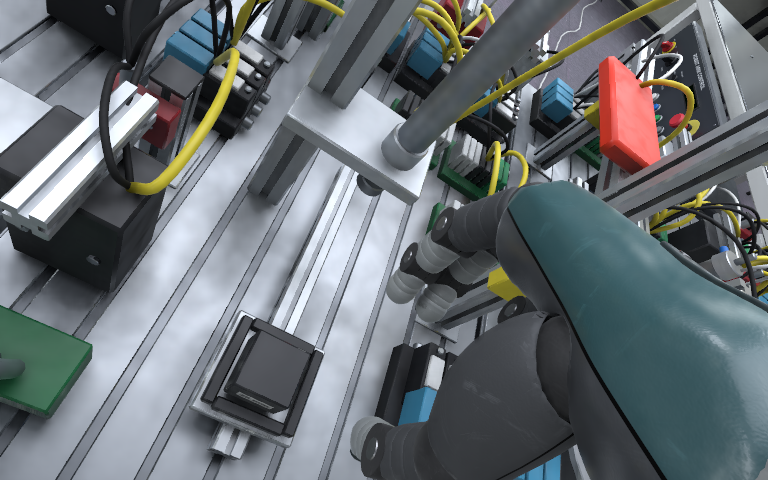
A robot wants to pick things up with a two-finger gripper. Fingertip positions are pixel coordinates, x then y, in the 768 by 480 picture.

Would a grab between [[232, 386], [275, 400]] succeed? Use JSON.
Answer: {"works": false, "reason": "too_narrow"}

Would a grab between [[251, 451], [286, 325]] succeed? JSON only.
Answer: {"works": true}

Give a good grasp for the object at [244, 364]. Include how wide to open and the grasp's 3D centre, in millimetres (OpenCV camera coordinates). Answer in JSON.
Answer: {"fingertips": [[193, 359], [315, 410]], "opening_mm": 90, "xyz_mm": [-85, 98, 307]}

